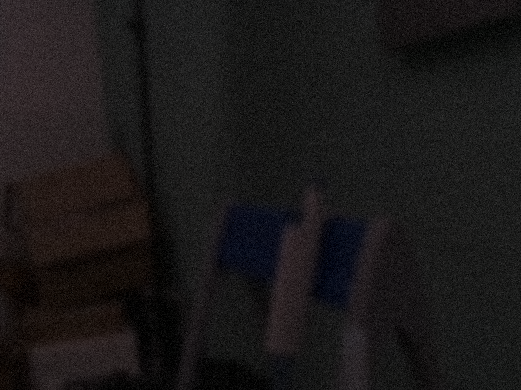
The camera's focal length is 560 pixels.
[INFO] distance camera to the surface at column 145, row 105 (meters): 1.20
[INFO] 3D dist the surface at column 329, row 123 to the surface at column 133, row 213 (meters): 0.97
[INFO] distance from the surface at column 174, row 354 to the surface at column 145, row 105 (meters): 0.81
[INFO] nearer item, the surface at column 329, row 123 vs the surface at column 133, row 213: surface at column 329, row 123
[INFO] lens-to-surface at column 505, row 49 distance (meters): 0.71
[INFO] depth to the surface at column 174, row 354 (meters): 1.66
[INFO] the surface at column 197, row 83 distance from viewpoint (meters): 1.62
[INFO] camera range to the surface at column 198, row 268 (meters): 1.71
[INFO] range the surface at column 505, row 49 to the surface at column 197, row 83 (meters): 1.05
